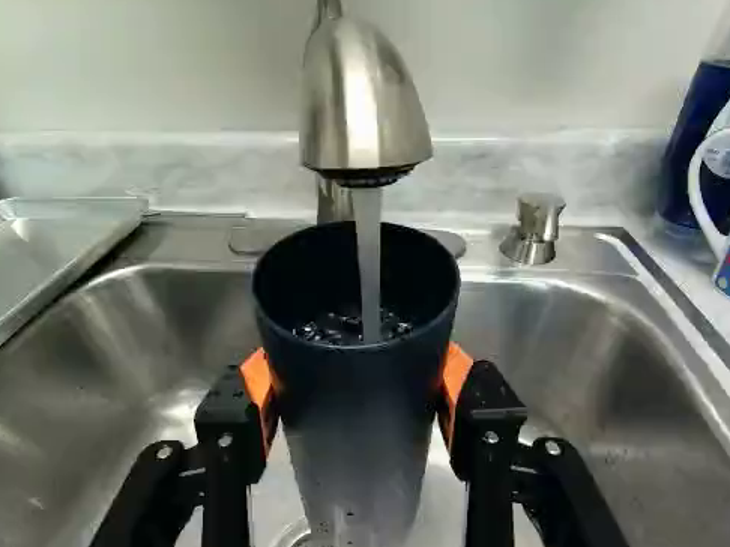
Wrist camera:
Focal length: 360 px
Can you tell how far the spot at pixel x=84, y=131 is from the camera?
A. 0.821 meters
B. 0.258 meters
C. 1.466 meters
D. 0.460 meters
D
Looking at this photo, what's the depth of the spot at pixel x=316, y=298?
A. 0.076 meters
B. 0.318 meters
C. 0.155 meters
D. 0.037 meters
C
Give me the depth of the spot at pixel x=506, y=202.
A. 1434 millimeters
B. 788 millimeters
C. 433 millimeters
C
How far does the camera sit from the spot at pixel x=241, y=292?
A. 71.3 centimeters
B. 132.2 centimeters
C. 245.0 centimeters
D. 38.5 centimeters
D
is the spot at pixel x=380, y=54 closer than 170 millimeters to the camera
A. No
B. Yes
B
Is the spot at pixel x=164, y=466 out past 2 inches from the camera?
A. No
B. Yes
B
